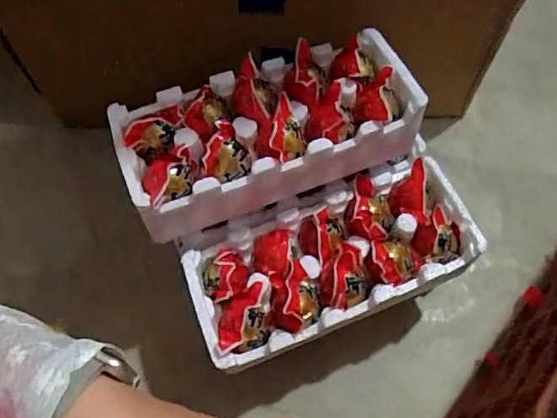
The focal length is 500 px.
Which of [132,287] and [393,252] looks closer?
[393,252]

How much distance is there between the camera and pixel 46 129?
0.727m

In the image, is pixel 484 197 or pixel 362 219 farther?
pixel 484 197

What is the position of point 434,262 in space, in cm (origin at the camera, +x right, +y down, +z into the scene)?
(15.6, 5.4, 50.1)

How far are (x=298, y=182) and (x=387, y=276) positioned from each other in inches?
4.95

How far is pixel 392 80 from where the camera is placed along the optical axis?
48.8 cm

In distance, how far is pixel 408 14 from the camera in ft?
1.967

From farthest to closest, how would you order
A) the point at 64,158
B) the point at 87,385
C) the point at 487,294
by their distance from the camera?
the point at 64,158 > the point at 487,294 > the point at 87,385

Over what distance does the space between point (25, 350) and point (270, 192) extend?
0.259 m

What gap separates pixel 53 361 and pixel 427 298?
0.479 meters

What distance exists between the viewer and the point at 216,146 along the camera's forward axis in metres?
0.449

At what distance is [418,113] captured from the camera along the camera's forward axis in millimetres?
481

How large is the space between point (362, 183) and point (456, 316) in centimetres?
22.4

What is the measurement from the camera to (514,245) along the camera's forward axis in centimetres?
66.8

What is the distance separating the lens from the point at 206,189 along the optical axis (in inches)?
17.31

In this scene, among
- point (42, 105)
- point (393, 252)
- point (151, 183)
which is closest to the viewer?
point (151, 183)

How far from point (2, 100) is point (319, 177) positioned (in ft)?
2.013

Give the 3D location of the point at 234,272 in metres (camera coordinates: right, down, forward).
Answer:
(-0.044, 0.064, 0.503)

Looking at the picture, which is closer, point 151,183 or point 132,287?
point 151,183

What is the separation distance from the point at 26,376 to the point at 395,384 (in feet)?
1.428

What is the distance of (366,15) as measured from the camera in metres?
0.616

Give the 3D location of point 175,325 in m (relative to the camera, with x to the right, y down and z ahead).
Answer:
(-0.148, 0.168, 0.732)

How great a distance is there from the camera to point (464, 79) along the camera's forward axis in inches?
26.45
